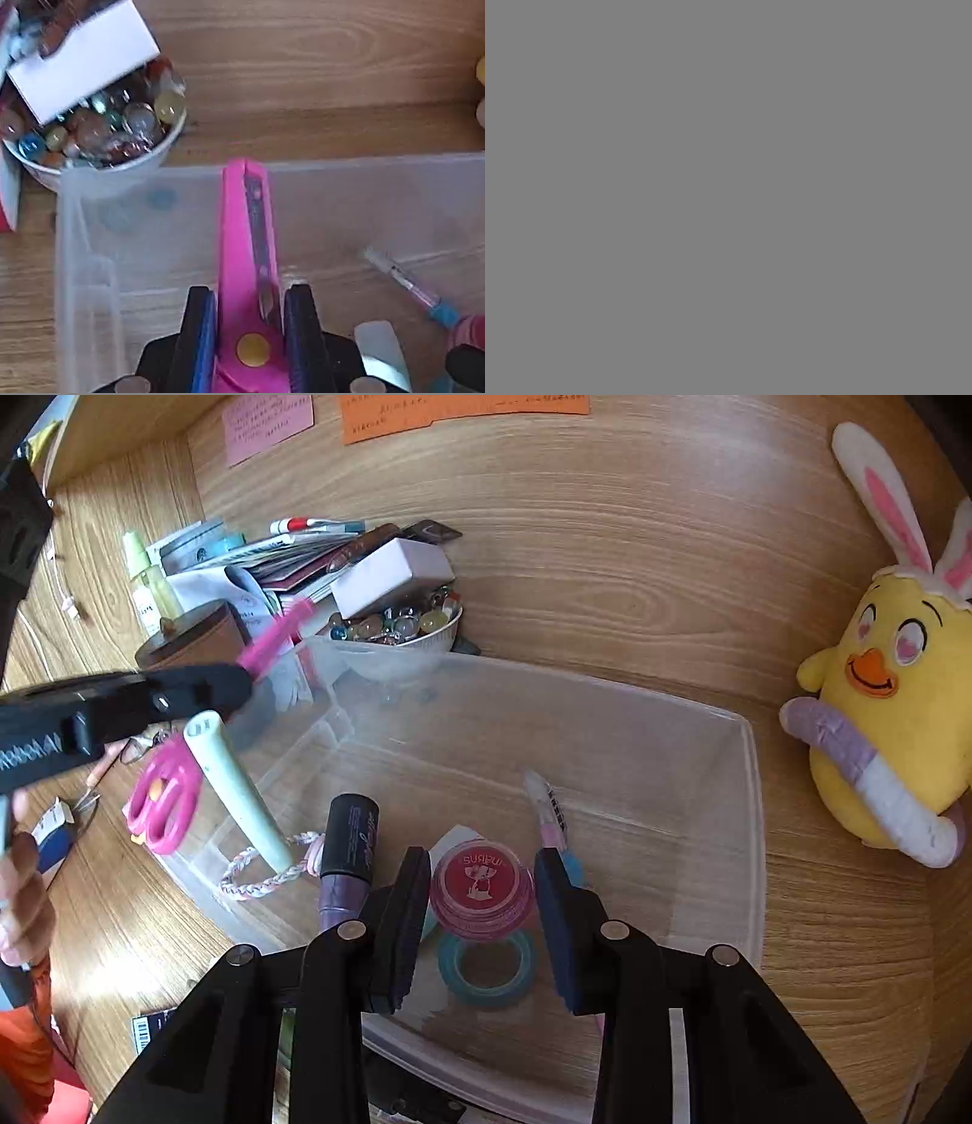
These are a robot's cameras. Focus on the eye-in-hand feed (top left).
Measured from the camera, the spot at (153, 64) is 0.270 m away.
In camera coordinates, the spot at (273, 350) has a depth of 0.112 m.
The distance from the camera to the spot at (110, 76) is 0.219 m.
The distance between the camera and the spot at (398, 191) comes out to 0.235 m.
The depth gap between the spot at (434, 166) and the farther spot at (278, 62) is 0.101 m.
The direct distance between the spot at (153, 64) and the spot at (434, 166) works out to 0.172 m.
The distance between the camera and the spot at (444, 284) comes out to 0.260 m.
